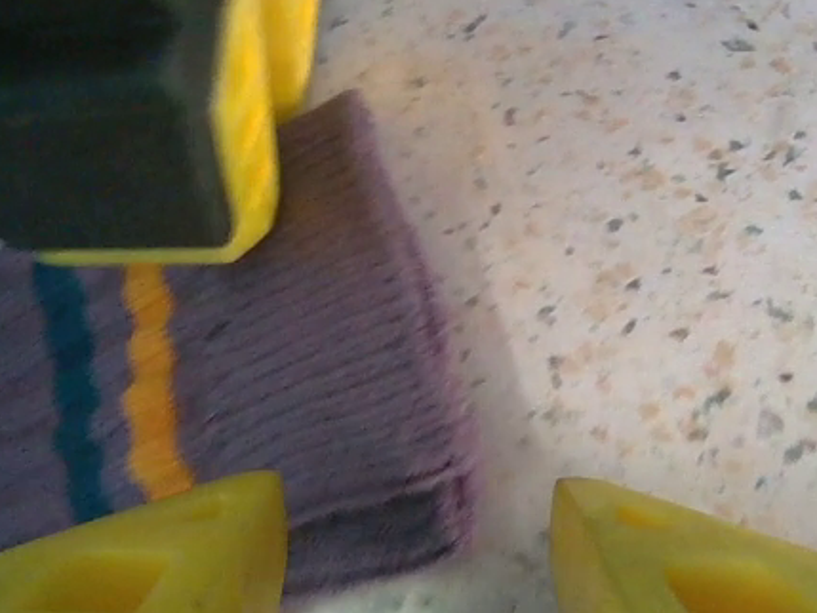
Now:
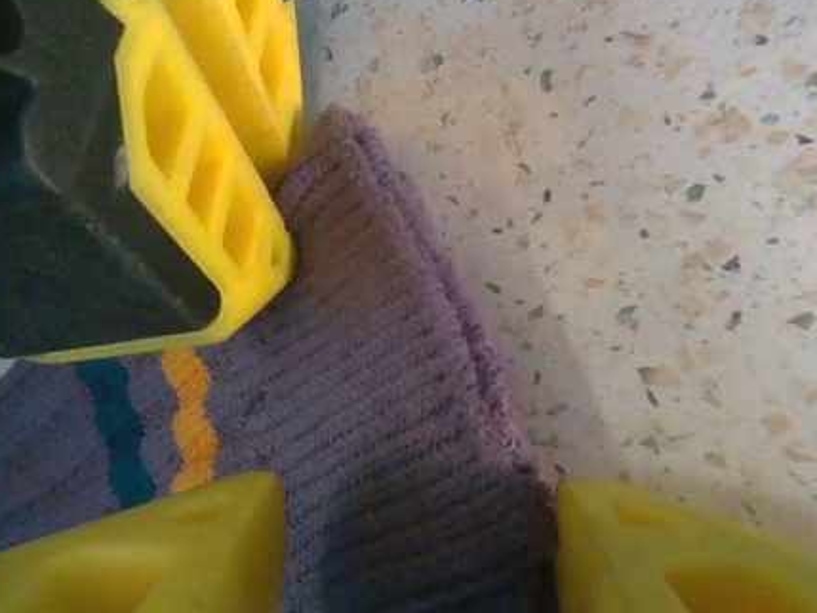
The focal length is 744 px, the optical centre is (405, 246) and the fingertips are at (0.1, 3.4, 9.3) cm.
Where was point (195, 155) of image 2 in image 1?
[246, 104]
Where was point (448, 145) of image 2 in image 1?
[417, 154]
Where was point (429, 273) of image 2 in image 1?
[395, 234]
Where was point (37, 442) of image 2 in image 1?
out of view
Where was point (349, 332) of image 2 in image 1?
[319, 274]
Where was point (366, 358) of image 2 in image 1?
[331, 297]
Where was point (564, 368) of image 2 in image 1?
[488, 350]
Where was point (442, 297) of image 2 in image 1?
[405, 255]
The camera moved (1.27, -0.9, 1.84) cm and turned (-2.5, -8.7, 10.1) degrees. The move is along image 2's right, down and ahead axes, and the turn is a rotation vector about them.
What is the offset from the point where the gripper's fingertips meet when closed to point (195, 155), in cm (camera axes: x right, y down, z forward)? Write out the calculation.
Same point in image 1: (246, 104)
Lens distortion: small
With the camera's turn undone = (246, 104) rotated by (2.5, 8.7, -10.1) degrees = (335, 94)
Shift in x = 335 − 195 = 140 px
Pixels from centre = 335 − 405 = -70 px
Depth = (focal length × move right − pixels from centre × move ahead) / shift = (744 × 1.27 − (-70) × 1.84) / 140 = (944.88 − (-128.8)) / 140 = 1073.68 / 140 = 7.7 cm
Right of the camera = (x − centre x) × depth / focal length = (195 − 405) × 7.7 / 744 = -2.2 cm
Down from the camera = (y − centre y) × depth / focal length = (155 − 246) × 7.7 / 744 = -0.9 cm
Offset = (right, down, depth) − fingertips = (-2.2, -0.9, 7.7) − (0.1, 3.4, 9.3) = (-2.3, -4.3, -1.6) cm
If I closed now, would that point be between the fingertips? no
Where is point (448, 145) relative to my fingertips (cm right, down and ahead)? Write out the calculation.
Same point in image 1: (417, 154)
Lens distortion: small
With the camera's turn undone = (417, 154) rotated by (2.5, 8.7, -10.1) degrees = (511, 109)
Shift in x = 511 − 448 = 63 px
Pixels from centre = 511 − 405 = 106 px
Depth = (focal length × move right − pixels from centre × move ahead) / shift = (744 × 1.27 − 106 × 1.84) / 63 = (944.88 − 195.04) / 63 = 749.84 / 63 = 11.9 cm
Right of the camera = (x − centre x) × depth / focal length = (448 − 405) × 11.9 / 744 = 0.7 cm
Down from the camera = (y − centre y) × depth / focal length = (145 − 246) × 11.9 / 744 = -1.6 cm
Offset = (right, down, depth) − fingertips = (0.7, -1.6, 11.9) − (0.1, 3.4, 9.3) = (0.6, -5.0, 2.6) cm
If I closed now, would that point be between the fingertips? no
